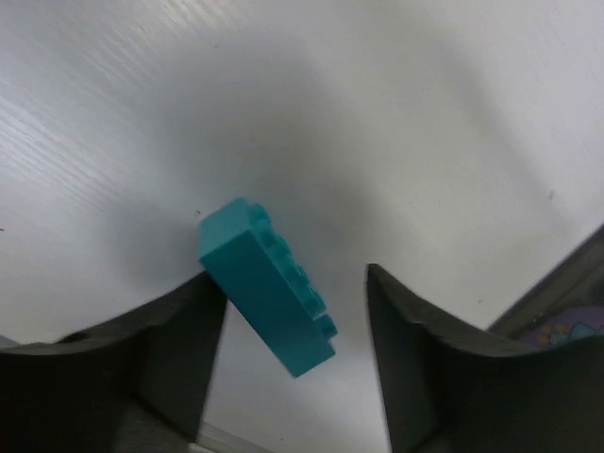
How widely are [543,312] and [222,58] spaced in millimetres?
201

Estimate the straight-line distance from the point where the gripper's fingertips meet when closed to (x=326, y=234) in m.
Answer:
0.020

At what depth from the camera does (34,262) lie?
13.3cm

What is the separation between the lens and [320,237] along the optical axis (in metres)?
0.156

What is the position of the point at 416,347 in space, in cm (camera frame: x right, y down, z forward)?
(2.1, 2.5, 7.4)

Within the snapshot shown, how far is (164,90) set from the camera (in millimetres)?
121

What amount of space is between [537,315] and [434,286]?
0.221ft

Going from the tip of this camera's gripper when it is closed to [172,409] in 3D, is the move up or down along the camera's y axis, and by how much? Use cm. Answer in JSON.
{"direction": "down", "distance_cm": 2.6}

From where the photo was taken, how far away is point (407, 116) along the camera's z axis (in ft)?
0.471

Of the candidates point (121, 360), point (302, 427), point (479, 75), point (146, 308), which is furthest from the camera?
point (302, 427)

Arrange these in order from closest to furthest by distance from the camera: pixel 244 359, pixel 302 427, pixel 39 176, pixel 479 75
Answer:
pixel 39 176
pixel 479 75
pixel 244 359
pixel 302 427

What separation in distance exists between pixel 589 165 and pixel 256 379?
0.189 metres

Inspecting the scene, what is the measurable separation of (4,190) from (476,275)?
0.198 meters

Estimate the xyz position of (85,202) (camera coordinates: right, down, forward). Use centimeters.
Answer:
(-7.9, -0.7, 12.9)

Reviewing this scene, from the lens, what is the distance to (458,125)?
150mm

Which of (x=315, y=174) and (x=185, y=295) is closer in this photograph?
(x=185, y=295)

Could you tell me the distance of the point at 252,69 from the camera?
124mm

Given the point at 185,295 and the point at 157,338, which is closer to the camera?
the point at 157,338

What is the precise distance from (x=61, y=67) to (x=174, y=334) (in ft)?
0.292

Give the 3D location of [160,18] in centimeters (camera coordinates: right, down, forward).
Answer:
(-4.6, -6.3, 11.3)

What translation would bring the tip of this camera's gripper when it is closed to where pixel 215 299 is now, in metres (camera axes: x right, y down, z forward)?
(-0.027, 0.007, -0.022)

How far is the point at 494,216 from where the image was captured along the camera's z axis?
0.566ft

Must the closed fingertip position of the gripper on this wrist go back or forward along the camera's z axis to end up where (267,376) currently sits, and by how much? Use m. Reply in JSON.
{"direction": "forward", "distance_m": 0.030}

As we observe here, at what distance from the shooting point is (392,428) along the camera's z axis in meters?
0.098

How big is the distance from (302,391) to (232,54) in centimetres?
15.8

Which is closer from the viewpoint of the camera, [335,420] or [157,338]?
[157,338]

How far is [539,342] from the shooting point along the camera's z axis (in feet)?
0.639
